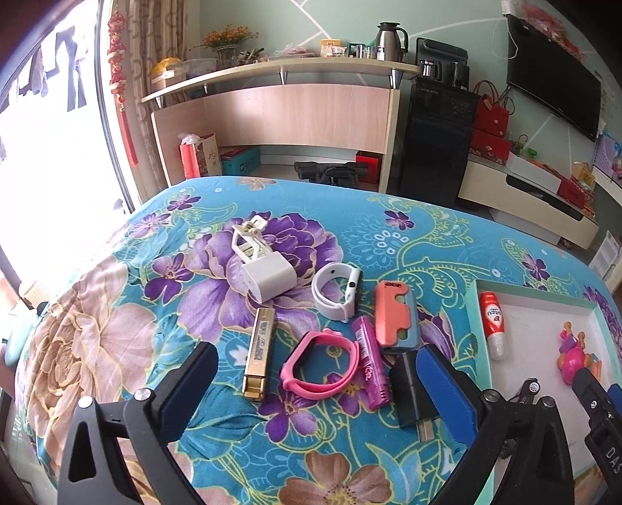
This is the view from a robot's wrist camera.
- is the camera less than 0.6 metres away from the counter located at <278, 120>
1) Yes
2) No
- 2)
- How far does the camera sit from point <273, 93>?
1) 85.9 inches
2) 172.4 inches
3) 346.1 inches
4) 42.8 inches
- 4)
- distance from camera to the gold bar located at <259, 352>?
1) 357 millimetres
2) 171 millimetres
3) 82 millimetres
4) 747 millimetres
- 2)
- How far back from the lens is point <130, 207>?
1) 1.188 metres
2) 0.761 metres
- 1)
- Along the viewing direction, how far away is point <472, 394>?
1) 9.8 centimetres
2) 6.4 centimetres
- 2)
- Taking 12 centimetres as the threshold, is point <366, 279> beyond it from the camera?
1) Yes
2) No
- 1)
